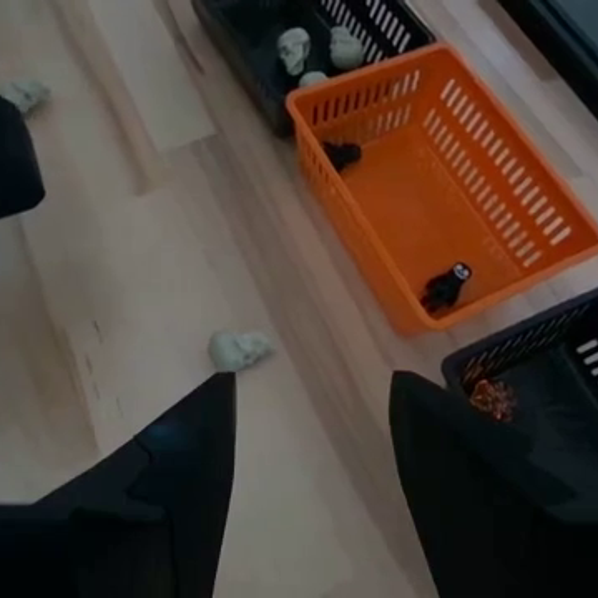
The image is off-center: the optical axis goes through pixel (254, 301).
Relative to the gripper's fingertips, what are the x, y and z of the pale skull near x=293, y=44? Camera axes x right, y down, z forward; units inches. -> (0.5, -7.7, 10.1)
